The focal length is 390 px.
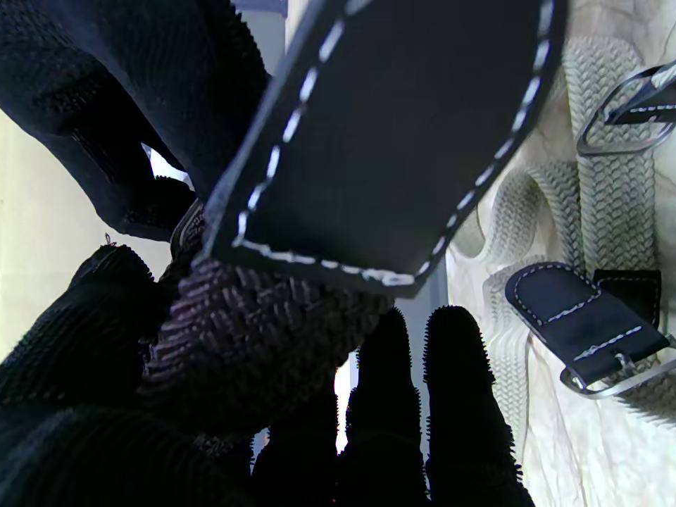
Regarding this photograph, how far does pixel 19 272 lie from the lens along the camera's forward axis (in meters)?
0.350

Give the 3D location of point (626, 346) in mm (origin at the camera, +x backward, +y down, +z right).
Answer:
(-160, 36, 110)

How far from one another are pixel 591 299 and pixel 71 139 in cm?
20.6

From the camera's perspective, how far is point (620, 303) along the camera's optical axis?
17.2 centimetres

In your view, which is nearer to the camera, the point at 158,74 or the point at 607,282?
the point at 158,74

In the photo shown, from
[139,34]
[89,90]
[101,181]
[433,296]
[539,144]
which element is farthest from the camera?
[433,296]

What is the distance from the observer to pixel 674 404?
0.169 metres

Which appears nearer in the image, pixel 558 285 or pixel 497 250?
pixel 558 285

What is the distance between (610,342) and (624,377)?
0.014 meters

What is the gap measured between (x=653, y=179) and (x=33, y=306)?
47.9 centimetres

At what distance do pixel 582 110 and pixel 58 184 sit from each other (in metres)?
0.442

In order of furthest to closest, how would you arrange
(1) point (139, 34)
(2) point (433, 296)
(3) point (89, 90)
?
(2) point (433, 296)
(3) point (89, 90)
(1) point (139, 34)

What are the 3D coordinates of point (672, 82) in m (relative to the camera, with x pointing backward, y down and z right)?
(-0.147, -0.059, 0.114)

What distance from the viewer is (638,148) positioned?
18.9cm

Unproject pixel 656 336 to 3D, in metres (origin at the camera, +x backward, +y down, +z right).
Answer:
(-0.157, 0.032, 0.119)

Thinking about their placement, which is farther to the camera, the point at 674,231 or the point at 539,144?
the point at 539,144

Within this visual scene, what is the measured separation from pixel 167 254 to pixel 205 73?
14.07 inches

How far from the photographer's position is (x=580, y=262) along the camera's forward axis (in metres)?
0.204

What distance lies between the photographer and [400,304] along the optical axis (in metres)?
0.431

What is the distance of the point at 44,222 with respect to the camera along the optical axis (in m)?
0.363

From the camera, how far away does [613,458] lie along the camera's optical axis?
21.9 cm

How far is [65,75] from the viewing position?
0.084 metres
